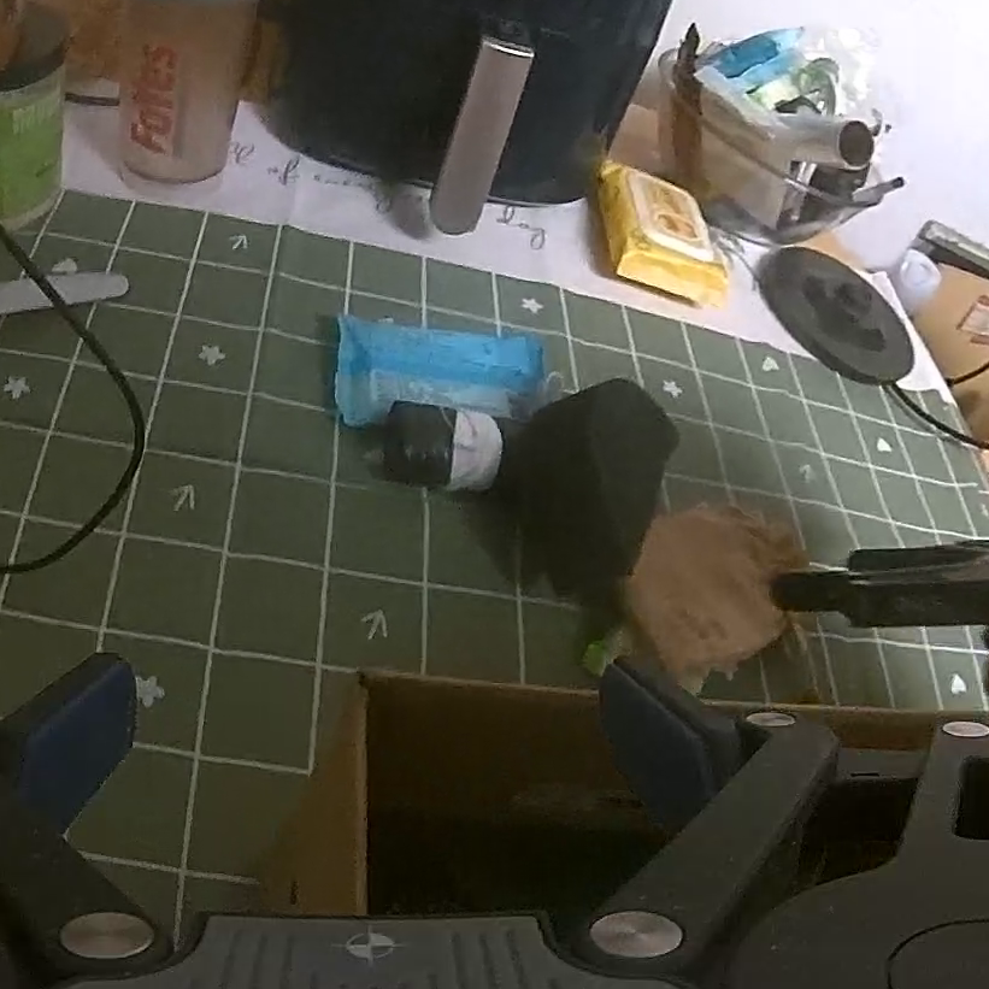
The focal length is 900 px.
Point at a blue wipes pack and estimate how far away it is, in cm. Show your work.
Pixel: (437, 368)
Edges: (333, 371), (552, 385)
Apparent size = √((552 − 333)² + (385 − 371)²) = 219 px
True size ≈ 12.9 cm
Depth = focal length × true size ÷ apparent size = 900 × 12.9 ÷ 219 = 53.0 cm
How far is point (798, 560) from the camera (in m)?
0.467
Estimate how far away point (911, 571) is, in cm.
34.7
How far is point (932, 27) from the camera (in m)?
0.768
